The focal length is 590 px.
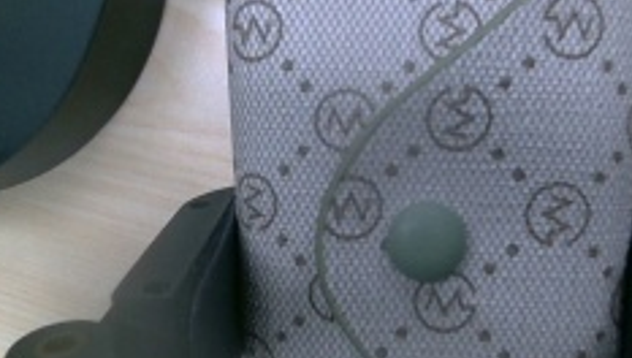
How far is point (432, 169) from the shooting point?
0.07 m

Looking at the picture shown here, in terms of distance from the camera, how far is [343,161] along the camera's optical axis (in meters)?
0.07

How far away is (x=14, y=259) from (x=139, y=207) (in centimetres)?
4.5

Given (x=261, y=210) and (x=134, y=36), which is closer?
(x=261, y=210)

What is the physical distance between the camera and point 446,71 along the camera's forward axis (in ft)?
0.23

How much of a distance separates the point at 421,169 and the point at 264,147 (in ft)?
0.07

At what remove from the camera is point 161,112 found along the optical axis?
18.5 cm

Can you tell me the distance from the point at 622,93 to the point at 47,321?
18.3 centimetres

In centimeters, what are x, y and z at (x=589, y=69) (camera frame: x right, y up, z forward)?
(3.3, 1.3, 6.8)

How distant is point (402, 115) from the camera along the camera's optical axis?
0.07 metres

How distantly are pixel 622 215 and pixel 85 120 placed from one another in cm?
14.9

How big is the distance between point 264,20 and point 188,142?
115mm

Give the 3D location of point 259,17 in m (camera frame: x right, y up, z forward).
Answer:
(-0.007, 0.020, 0.074)

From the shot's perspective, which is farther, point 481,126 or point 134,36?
point 134,36

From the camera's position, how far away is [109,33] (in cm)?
16.2

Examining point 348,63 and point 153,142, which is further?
point 153,142

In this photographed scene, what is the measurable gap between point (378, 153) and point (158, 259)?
31mm

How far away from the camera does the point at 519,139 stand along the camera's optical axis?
0.07 metres

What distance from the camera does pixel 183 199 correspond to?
18.5 centimetres

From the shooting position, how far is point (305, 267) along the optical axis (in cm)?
7.7

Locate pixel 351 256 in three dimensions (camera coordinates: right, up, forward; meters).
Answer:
(0.005, -0.010, 0.076)
